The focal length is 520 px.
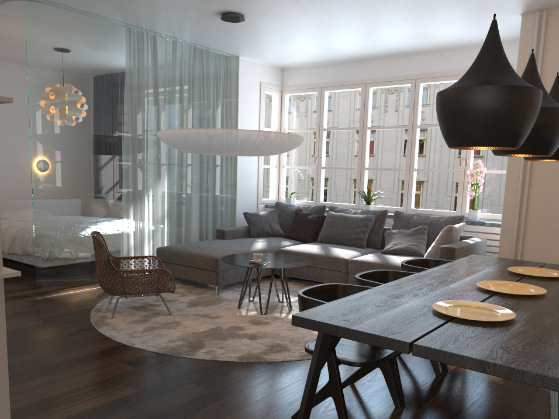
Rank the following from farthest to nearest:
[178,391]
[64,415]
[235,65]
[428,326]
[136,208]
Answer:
[235,65]
[136,208]
[178,391]
[64,415]
[428,326]

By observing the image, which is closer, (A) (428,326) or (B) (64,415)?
(A) (428,326)

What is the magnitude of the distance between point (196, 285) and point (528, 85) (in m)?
4.34

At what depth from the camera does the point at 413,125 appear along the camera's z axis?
6576 millimetres

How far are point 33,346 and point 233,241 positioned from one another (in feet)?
9.69

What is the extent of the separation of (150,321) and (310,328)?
2.51 m

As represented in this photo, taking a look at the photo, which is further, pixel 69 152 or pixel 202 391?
pixel 69 152

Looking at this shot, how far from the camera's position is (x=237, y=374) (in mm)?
3217

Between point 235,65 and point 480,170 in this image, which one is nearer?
point 480,170

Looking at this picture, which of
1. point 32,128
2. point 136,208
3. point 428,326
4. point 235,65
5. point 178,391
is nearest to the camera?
point 428,326

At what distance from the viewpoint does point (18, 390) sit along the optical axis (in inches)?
113

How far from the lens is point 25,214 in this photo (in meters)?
7.22

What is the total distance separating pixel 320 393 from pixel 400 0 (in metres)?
3.58

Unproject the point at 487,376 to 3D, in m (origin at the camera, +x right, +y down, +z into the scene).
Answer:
(1.37, 1.10, 3.35)

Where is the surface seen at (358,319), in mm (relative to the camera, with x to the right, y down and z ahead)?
(336, 466, 2165)

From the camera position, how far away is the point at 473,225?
5.84 metres

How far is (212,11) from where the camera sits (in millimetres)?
5134

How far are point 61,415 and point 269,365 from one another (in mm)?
1336

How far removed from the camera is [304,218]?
6659 millimetres

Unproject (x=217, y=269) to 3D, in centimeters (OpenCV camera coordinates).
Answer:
(-64, 61, 527)

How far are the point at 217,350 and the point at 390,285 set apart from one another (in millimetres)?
1428

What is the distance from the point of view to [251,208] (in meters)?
7.43

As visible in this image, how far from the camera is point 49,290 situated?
5.04m
